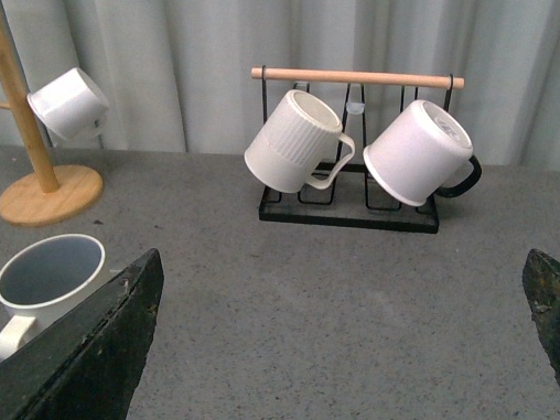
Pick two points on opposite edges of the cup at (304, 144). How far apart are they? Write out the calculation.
Physical span: about 11.5 cm
Opposite edges: (273, 189), (330, 109)
Span in the image = sqrt((330 - 273)^2 + (189 - 109)^2) = 98 px
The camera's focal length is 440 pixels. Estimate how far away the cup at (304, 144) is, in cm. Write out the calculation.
Depth = focal length * physical span / span in the image = 440 * 11.5 / 98 = 51.6 cm
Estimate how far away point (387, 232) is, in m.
0.542
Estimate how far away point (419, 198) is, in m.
0.489
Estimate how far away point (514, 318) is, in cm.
42.9
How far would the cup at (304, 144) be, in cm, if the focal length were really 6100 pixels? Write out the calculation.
Depth = focal length * physical span / span in the image = 6100 * 11.5 / 98 = 715.8 cm
